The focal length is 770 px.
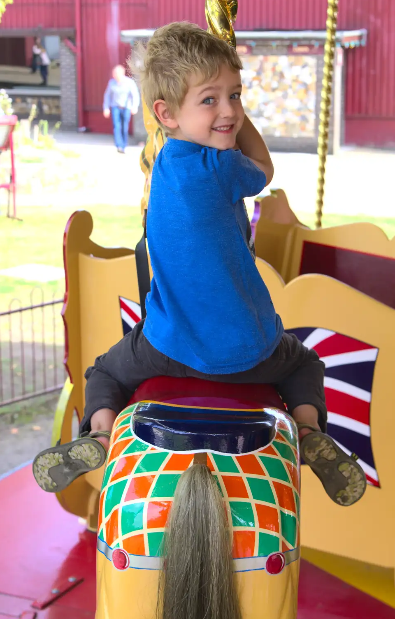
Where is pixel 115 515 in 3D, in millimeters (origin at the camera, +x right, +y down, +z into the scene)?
(-130, 330, 1227)

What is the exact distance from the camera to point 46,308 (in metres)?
6.66

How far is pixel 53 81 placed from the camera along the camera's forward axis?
728 inches

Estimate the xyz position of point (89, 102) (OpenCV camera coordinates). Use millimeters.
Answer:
(-2079, -3992, 14770)

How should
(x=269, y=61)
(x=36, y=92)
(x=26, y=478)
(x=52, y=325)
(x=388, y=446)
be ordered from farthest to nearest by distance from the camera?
(x=36, y=92), (x=269, y=61), (x=52, y=325), (x=26, y=478), (x=388, y=446)

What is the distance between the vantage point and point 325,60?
2722mm

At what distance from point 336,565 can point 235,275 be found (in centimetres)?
151

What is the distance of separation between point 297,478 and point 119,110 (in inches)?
478

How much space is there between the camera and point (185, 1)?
13555 millimetres

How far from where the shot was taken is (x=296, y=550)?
4.06 feet

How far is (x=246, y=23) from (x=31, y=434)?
11.4m

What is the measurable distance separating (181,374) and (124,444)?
0.69 feet

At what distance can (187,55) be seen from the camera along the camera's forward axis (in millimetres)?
1316

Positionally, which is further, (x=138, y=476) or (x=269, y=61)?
(x=269, y=61)

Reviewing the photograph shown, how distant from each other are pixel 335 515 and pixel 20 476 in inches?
53.9

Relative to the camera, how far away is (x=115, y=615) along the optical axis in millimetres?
1197

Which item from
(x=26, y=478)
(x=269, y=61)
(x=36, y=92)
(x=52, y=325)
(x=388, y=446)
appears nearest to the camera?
(x=388, y=446)

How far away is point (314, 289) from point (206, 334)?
929mm

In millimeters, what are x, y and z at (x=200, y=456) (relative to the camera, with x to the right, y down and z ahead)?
(6, 236, 1228)

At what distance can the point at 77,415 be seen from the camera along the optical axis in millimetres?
2757

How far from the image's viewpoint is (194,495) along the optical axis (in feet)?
3.87

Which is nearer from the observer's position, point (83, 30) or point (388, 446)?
point (388, 446)
